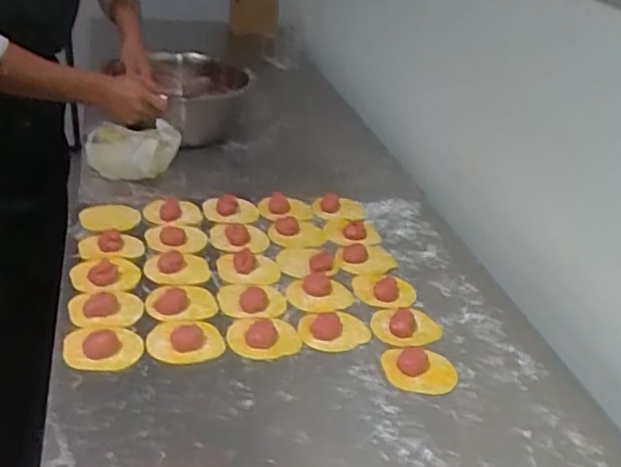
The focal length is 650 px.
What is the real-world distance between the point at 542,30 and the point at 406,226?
0.380m

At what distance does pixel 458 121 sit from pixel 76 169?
2.211 feet

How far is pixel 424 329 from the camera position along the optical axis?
0.816m

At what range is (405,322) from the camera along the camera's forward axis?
0.811 meters

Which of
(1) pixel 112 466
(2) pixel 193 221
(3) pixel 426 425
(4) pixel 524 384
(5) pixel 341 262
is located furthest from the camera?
(2) pixel 193 221

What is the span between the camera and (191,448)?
0.638 meters

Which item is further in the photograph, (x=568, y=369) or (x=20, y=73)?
(x=20, y=73)

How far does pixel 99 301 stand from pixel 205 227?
0.766 feet

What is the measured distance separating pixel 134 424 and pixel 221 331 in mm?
173

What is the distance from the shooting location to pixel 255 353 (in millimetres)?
766

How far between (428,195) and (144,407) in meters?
0.666

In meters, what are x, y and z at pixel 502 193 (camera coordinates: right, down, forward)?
(0.332, -0.069, 1.117)

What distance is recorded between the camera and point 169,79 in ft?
4.089

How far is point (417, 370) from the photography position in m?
0.753

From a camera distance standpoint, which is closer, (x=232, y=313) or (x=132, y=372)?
(x=132, y=372)

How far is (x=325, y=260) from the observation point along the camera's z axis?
36.45 inches

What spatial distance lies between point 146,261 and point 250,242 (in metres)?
0.161

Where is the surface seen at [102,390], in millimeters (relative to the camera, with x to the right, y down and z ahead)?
(-224, 169, 695)

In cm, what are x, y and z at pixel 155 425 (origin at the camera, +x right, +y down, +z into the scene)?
(-15.9, 19.6, 66.1)

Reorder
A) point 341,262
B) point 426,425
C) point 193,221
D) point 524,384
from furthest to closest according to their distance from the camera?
point 193,221, point 341,262, point 524,384, point 426,425

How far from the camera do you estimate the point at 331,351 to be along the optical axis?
0.787 meters

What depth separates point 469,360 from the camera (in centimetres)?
78.5
